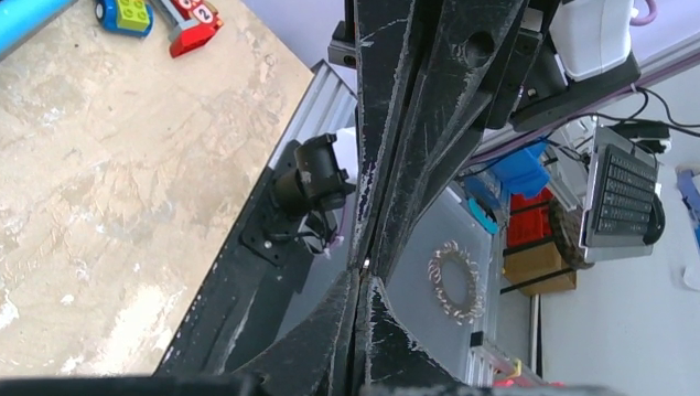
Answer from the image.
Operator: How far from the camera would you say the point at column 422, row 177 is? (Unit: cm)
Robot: Looks like 14.0cm.
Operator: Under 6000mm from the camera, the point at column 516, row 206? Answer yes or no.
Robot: yes
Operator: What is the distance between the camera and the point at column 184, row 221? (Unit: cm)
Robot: 58.0cm.
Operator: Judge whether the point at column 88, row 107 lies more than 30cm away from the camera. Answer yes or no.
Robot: yes
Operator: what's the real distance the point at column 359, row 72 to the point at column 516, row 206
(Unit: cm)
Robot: Roughly 239.3cm in a straight line.
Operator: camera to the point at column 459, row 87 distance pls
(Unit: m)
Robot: Close to 0.131m.
